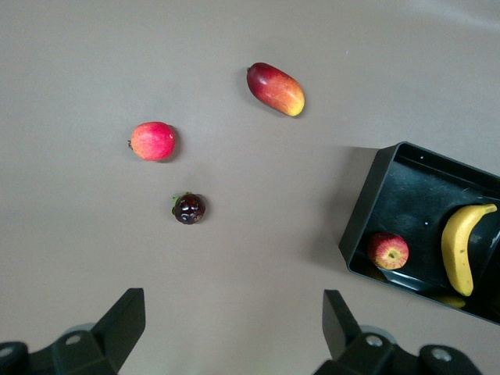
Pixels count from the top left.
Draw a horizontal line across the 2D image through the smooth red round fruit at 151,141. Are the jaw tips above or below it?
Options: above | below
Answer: below
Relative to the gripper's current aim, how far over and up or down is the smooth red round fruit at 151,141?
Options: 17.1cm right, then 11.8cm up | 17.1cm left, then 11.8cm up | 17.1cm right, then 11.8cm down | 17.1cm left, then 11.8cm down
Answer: 17.1cm left, then 11.8cm up
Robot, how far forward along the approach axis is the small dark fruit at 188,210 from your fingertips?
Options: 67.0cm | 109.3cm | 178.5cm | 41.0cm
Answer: 41.0cm
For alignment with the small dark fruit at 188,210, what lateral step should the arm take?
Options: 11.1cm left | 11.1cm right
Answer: 11.1cm left
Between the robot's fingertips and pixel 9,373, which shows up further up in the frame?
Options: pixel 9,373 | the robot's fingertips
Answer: the robot's fingertips
